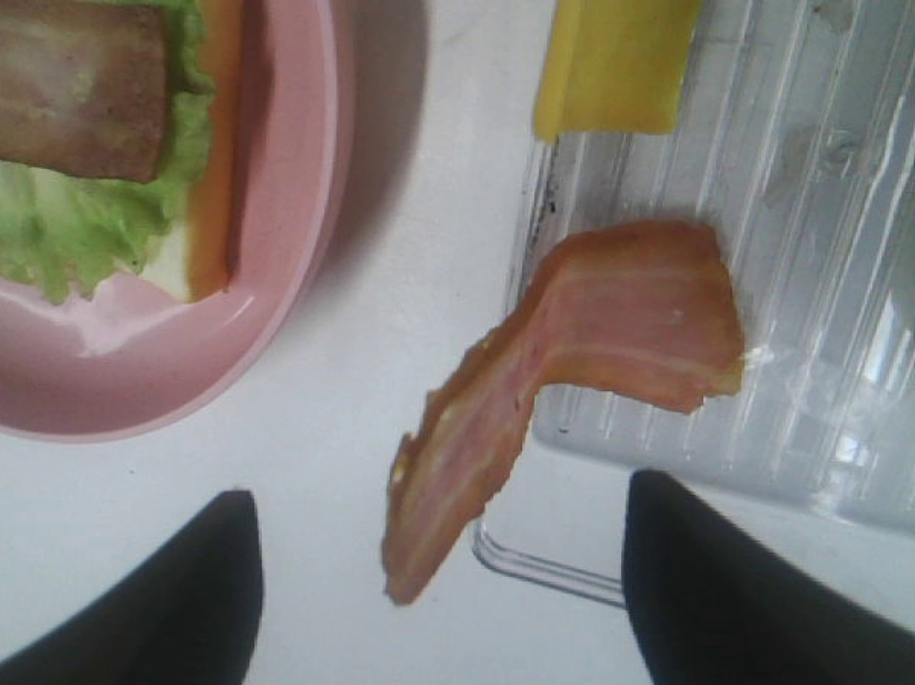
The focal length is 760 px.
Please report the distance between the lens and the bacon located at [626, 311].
190 mm
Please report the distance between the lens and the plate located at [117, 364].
242 mm
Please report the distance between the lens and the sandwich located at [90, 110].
192 mm
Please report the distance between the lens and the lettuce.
214 mm
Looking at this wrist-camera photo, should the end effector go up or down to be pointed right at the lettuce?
Up
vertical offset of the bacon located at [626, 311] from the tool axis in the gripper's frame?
11 mm up
